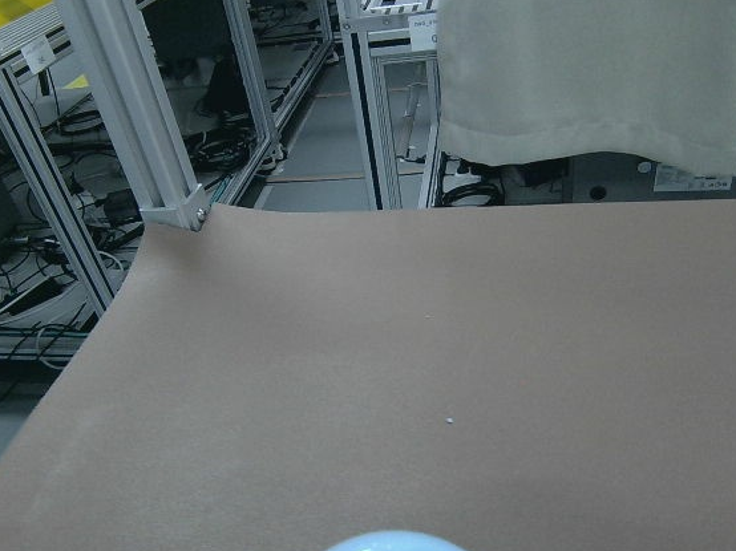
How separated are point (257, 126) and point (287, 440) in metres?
2.18

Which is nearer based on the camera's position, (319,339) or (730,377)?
(730,377)

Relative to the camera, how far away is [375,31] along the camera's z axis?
904 mm

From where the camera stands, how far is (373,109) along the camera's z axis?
0.98 meters

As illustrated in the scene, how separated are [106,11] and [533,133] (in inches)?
29.22

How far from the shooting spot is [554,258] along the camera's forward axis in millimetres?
341

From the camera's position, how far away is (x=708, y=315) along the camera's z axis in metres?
0.29

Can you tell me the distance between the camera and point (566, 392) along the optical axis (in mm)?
268

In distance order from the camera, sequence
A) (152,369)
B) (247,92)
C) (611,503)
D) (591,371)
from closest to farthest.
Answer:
(611,503) → (591,371) → (152,369) → (247,92)

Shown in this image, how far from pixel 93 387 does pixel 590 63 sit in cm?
81.8

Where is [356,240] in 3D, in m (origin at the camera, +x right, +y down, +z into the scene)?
(-0.007, -0.021, 0.378)

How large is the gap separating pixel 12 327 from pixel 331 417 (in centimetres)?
156.9

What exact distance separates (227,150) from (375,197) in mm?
1250

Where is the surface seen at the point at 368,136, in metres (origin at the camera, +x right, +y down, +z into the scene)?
(0.001, -0.229, 1.011)

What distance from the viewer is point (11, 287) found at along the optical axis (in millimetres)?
1702

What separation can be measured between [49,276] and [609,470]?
1.75 m

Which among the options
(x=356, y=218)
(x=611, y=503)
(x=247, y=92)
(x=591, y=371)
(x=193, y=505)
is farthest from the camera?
(x=247, y=92)

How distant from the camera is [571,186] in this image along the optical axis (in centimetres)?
126.9

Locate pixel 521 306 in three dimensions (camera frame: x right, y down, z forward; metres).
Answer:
(0.077, 0.015, 0.314)

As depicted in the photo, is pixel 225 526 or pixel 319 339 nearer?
pixel 225 526

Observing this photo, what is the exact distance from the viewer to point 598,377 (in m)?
0.27

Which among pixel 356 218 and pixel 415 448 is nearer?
pixel 415 448

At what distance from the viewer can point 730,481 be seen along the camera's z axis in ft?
0.74
